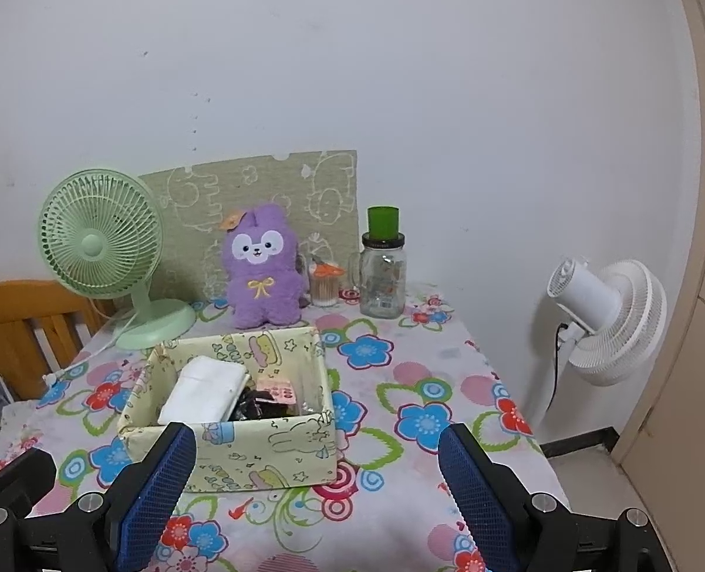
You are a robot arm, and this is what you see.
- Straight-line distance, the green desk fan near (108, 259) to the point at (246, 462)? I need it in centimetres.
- The point at (246, 462) lies at a distance from the green desk fan near (108, 259) of about 37.2cm.
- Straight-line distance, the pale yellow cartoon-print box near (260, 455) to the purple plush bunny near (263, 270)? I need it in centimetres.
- The purple plush bunny near (263, 270) lies at a distance from the pale yellow cartoon-print box near (260, 455) of about 36.7cm.
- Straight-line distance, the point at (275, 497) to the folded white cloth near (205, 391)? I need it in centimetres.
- The folded white cloth near (205, 391) lies at a distance from the point at (275, 497) of about 12.6cm.
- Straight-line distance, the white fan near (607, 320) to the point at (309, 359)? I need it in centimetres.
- The point at (309, 359) lies at a distance from the white fan near (607, 320) of about 61.4cm.
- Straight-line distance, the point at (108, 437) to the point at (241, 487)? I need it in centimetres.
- The point at (241, 487) lies at a distance from the point at (108, 437) of about 21.2cm.
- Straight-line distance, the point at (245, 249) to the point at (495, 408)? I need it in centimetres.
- The point at (495, 408) lies at a distance from the point at (245, 249) of about 46.6cm.
